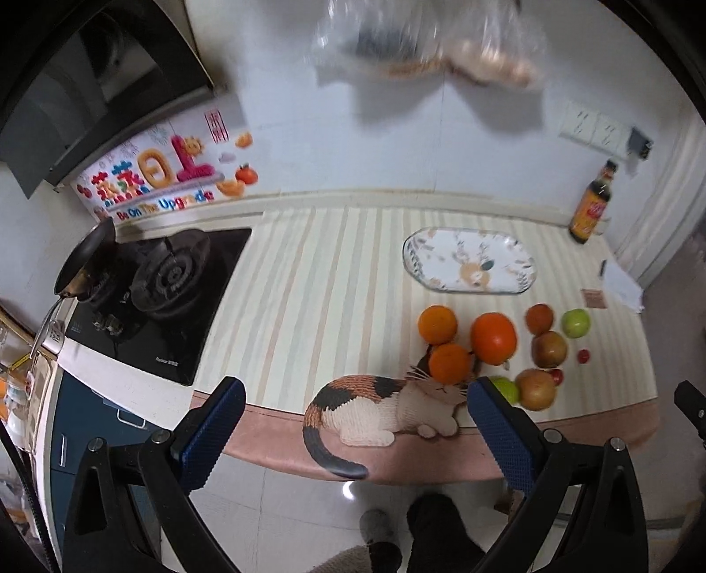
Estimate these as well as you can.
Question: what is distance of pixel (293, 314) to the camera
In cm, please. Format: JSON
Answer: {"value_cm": 47.9}

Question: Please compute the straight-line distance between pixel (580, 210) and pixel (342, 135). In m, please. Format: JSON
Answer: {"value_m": 0.589}

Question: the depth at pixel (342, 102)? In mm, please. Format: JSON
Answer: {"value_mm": 410}

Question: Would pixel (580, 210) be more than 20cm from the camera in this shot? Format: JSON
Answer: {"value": true}

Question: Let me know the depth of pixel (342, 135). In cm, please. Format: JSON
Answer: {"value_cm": 47.4}

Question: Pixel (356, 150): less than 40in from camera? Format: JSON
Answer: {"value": true}

